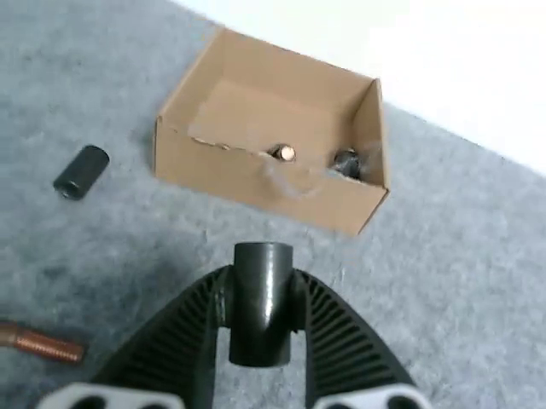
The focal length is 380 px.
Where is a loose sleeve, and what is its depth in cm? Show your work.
Pixel: (80, 173)
Opposite edges: (62, 196), (102, 149)
Size in pixels = sqrt((102 - 62)**2 + (196 - 149)**2) = 62 px
True size ~ 3.8 cm
Distance = focal length * true size / size in pixels = 380 * 3.8 / 62 = 23.3 cm
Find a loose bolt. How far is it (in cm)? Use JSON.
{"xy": [37, 343], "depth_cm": 17.2}
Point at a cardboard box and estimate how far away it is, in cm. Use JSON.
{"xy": [257, 183], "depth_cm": 25.0}
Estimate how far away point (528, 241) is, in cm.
33.1
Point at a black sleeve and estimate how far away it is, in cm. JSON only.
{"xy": [260, 315], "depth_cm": 11.6}
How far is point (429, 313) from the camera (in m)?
0.249
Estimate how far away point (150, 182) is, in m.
0.258
